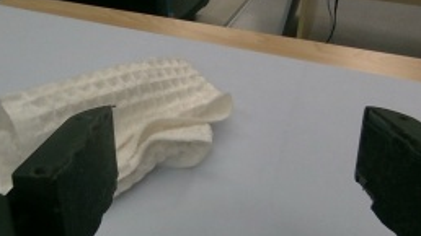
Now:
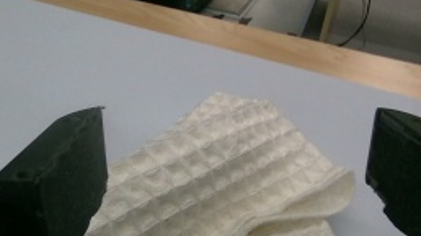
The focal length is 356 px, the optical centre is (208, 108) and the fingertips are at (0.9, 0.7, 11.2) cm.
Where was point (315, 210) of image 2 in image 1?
[201, 118]
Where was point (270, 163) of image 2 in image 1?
[174, 93]
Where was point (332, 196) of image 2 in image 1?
[214, 110]
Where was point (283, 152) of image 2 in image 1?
[185, 86]
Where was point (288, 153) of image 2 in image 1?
[190, 88]
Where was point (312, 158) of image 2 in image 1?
[208, 91]
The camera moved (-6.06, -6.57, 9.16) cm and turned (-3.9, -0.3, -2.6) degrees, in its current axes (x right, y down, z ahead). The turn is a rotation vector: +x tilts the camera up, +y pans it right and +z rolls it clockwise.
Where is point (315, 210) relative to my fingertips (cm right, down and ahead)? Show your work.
In image 1: (201, 118)
Lens distortion: small
With the camera's turn undone = (201, 118) rotated by (3.9, 0.3, 2.6) degrees = (203, 93)
Shift in y = 93 − 210 = -117 px
Pixels from centre = 93 − 108 = -15 px
Depth = (focal length × move down − pixels from centre × move ahead) ÷ shift = (356 × (-6.57) − (-15) × 9.16) ÷ (-117) = (-2338.92 − (-137.4)) ÷ (-117) = -2201.52 ÷ (-117) = 18.8 cm
Right of the camera = (x − centre x) × depth ÷ focal length = (315 − 208) × 18.8 ÷ 356 = 5.7 cm
Down from the camera = (y − centre y) × depth ÷ focal length = (210 − 108) × 18.8 ÷ 356 = 5.4 cm
From the fingertips = (right, down, depth) − fingertips = (5.7, 5.4, 18.8) − (0.9, 0.7, 11.2) = (4.8, 4.7, 7.6) cm
Would closing now pinch that exact spot? no
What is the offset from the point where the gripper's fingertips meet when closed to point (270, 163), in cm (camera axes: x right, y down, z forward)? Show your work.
In image 1: (174, 93)
Lens distortion: small
With the camera's turn undone = (174, 93) rotated by (3.9, 0.3, 2.6) degrees = (177, 67)
Shift in y = 67 − 163 = -96 px
Pixels from centre = 67 − 108 = -41 px
Depth = (focal length × move down − pixels from centre × move ahead) ÷ shift = (356 × (-6.57) − (-41) × 9.16) ÷ (-96) = (-2338.92 − (-375.56)) ÷ (-96) = -1963.36 ÷ (-96) = 20.5 cm
Right of the camera = (x − centre x) × depth ÷ focal length = (270 − 208) × 20.5 ÷ 356 = 3.6 cm
Down from the camera = (y − centre y) × depth ÷ focal length = (163 − 108) × 20.5 ÷ 356 = 3.2 cm
From the fingertips = (right, down, depth) − fingertips = (3.6, 3.2, 20.5) − (0.9, 0.7, 11.2) = (2.7, 2.5, 9.3) cm
Would closing now pinch that exact spot? no
